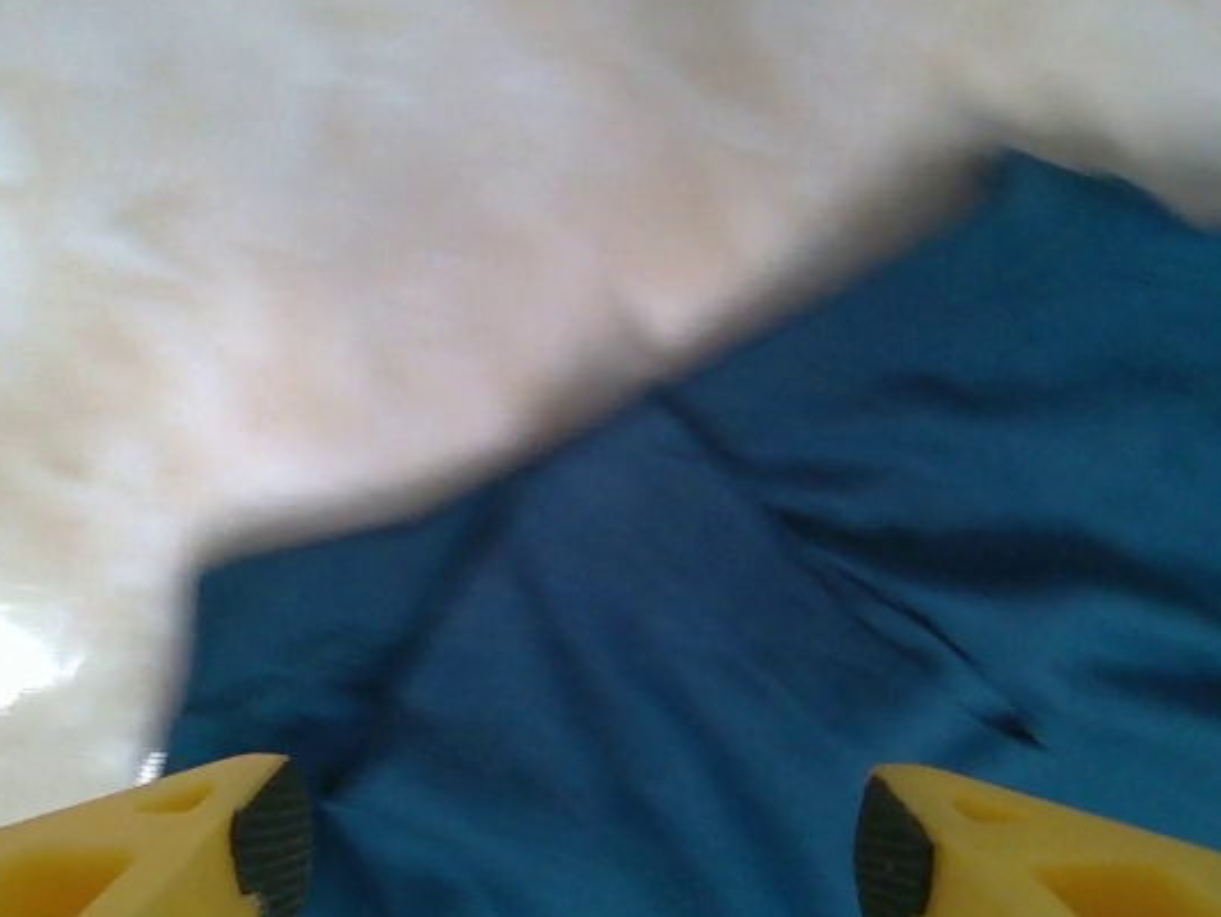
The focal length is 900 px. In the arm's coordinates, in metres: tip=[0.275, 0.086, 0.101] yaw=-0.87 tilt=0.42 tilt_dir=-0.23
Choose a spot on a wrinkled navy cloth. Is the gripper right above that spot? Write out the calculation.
Wrinkled navy cloth: pixel (984, 524)
Where the gripper would land: (428, 564)
Offset right in the picture ~ 0.123 m
Offset up in the picture ~ 0.002 m
Picture right, in the arm's axes = (cos(yaw), sin(yaw)) = (cos(-0.87), sin(-0.87)) = (0.645, -0.764)
Picture up, in the arm's axes = (-sin(yaw), cos(yaw)) = (0.764, 0.645)
Move = offset right * picture right + offset up * picture up = 0.123 * (0.645, -0.764) + 0.002 * (0.764, 0.645) = (0.081, -0.093) m
Target = tip + move = (0.275, 0.086) + (0.081, -0.093) = (0.356, -0.007) m
Distance to move = sqrt(0.081**2 + (-0.093)**2) = 0.123 m
Lined up (within 0.02 m)? 0.123 >= 0.02, so no
